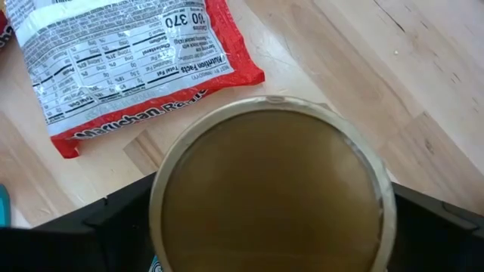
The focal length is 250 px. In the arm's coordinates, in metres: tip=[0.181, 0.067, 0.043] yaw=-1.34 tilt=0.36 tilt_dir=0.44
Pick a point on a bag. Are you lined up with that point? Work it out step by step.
Bag: pixel (130, 57)
Spot straight below the gripper: (265, 178)
Gap right in the image ≈ -0.072 m
Gap up in the image ≈ 0.061 m
Image right, in the arm's axes = (cos(yaw), sin(yaw)) = (cos(-1.34), sin(-1.34)) = (0.229, -0.973)
Image up, in the arm's axes = (-sin(yaw), cos(yaw)) = (0.973, 0.229)
Move = gap right * image right + gap up * image up = -0.072 * (0.229, -0.973) + 0.061 * (0.973, 0.229) = (0.043, 0.084) m
Target = tip + move = (0.181, 0.067) + (0.043, 0.084) = (0.224, 0.151) m
Length of the move = sqrt(0.043^2 + 0.084^2) = 0.094 m
Lined up (within 0.02 m)? 0.094 >= 0.02, so no
